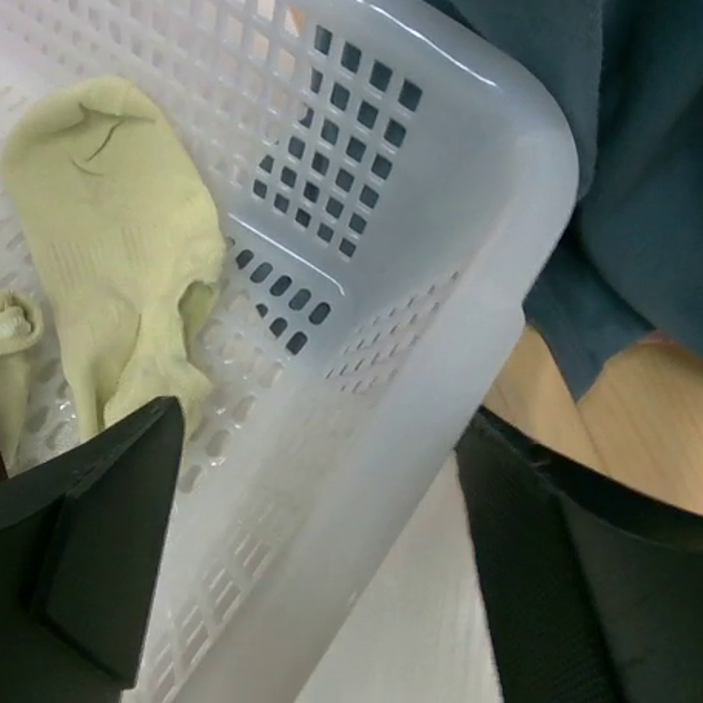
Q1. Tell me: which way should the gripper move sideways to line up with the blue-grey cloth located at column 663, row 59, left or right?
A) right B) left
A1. A) right

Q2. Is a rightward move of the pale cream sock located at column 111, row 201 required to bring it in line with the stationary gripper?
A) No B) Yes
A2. B) Yes

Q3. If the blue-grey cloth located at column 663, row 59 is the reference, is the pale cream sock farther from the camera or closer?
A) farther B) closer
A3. A) farther

